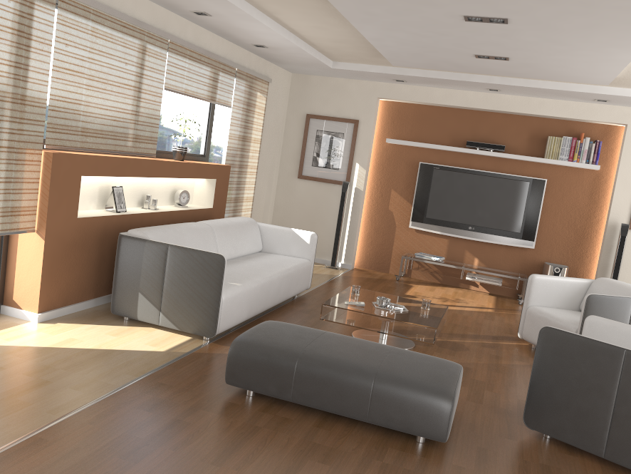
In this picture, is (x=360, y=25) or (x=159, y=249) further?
(x=360, y=25)

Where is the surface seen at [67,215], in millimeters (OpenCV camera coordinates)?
(-1800, -155, 4532)

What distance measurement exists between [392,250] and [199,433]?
19.1 ft

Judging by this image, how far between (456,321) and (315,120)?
3569 millimetres

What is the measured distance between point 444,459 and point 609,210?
548 cm

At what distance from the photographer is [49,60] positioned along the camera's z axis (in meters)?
4.20

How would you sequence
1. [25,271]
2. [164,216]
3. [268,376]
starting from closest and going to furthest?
[268,376] → [25,271] → [164,216]

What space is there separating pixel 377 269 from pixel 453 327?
8.86 ft

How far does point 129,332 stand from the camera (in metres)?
4.50

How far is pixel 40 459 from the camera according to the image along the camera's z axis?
8.70 ft

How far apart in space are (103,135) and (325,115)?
414 centimetres

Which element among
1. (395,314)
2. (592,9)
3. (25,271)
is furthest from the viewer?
(395,314)

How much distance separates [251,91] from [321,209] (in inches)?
79.3

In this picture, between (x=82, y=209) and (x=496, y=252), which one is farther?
(x=496, y=252)

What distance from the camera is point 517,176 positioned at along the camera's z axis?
802 cm

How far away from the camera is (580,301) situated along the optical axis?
593 cm

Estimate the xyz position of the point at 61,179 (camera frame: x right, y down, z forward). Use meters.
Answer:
(-1.79, -0.41, 4.41)

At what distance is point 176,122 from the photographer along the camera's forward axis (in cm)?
643

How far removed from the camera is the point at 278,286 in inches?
220

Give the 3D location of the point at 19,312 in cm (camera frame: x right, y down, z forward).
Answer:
(-210, 54, 444)

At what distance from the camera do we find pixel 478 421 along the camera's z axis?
12.5 feet

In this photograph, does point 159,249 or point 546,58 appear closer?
point 159,249

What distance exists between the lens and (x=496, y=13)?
13.7ft
